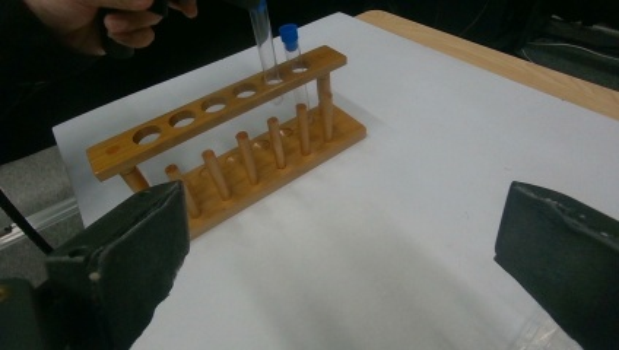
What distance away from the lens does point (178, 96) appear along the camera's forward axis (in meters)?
0.443

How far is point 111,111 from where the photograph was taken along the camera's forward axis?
431mm

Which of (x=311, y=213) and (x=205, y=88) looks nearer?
(x=311, y=213)

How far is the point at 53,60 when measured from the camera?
261 millimetres

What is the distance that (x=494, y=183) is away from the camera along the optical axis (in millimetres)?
297

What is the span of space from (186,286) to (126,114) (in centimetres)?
28.3

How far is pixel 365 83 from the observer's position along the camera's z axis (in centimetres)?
42.7

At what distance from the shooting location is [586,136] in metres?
0.328

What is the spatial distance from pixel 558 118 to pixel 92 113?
0.579m

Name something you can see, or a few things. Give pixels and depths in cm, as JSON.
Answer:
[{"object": "wooden rack", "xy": [219, 137], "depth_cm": 37.4}, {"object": "held tube", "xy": [264, 44], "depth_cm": 26.9}]

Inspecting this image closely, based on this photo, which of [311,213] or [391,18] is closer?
[311,213]

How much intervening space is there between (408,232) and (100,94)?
3.671 feet

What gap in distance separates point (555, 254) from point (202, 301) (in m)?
0.235

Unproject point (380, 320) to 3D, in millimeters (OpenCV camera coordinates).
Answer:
(50, 103, 223)

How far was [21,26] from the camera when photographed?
234 millimetres

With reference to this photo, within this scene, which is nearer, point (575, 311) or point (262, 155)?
point (575, 311)

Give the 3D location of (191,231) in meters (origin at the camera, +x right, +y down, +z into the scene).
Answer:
(-0.101, 0.049, 0.274)

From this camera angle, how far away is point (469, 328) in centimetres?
21.4
